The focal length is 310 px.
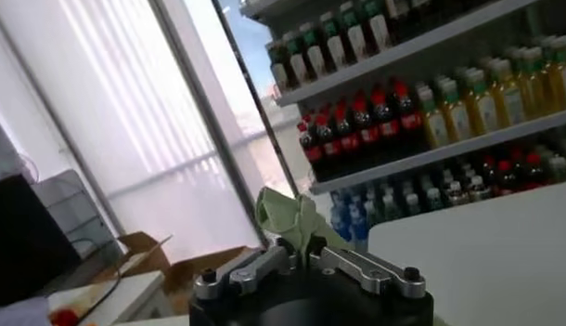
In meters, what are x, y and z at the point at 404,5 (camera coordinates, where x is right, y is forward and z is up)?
(0.375, 0.951, 0.488)

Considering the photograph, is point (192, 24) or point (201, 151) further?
point (201, 151)

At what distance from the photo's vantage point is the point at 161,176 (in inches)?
86.86

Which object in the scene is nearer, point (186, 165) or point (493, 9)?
point (493, 9)

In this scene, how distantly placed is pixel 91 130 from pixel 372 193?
6.810ft

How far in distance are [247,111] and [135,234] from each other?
4.254 feet

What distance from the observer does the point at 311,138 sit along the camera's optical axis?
1.136 metres

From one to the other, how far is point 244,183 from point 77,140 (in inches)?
53.55

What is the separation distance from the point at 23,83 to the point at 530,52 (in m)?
2.989

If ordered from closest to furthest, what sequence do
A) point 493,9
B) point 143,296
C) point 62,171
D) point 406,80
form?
point 143,296, point 493,9, point 406,80, point 62,171

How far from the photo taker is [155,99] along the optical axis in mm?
2030

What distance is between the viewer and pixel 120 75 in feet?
6.678

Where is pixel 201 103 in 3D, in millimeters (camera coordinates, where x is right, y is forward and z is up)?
(-508, 1915, 370)

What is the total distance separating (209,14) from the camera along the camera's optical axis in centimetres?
172.5

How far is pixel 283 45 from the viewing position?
42.96 inches

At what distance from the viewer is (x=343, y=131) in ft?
3.554

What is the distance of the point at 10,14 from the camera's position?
2099mm

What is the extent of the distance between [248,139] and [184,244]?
1022 millimetres

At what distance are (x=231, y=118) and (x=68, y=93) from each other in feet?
4.174

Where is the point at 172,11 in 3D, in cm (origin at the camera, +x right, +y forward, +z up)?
(-64.3, 177.2, 87.5)

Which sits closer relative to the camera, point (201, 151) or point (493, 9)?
point (493, 9)

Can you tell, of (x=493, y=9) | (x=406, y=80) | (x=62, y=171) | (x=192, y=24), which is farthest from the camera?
(x=62, y=171)

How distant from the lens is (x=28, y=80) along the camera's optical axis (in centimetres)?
222.6
